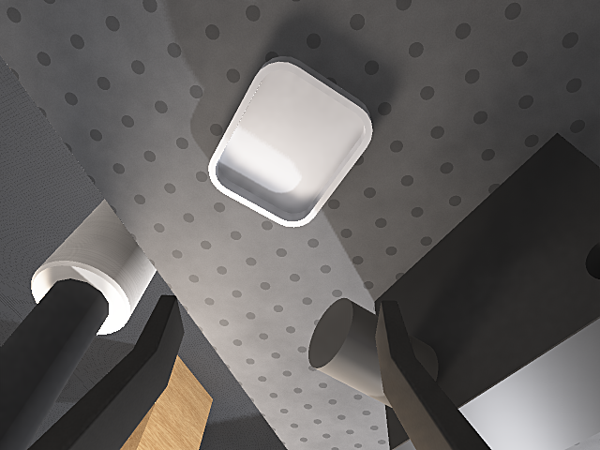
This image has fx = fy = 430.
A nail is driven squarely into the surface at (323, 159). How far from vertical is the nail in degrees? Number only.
0
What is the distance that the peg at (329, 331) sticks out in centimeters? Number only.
7
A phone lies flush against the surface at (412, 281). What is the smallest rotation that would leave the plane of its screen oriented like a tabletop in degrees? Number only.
90
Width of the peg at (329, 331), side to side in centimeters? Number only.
5
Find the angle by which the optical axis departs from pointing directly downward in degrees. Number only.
33
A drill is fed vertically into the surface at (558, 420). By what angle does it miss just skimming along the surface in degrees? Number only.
90
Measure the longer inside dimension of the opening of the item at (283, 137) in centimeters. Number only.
10
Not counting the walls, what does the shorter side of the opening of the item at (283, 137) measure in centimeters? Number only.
8
